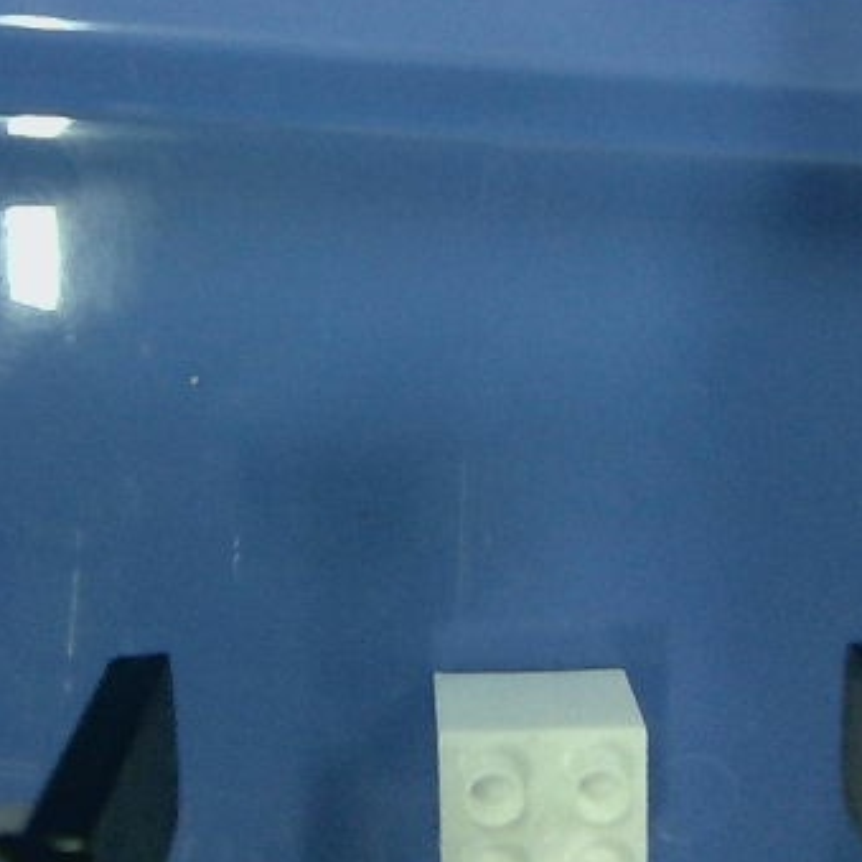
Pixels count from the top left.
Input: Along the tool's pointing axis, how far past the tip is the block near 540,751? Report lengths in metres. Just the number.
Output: 0.013
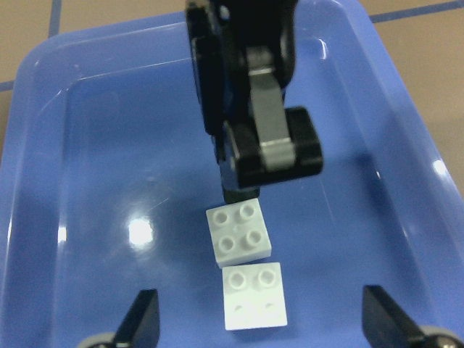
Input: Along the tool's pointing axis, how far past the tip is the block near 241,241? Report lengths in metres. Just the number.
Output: 0.032
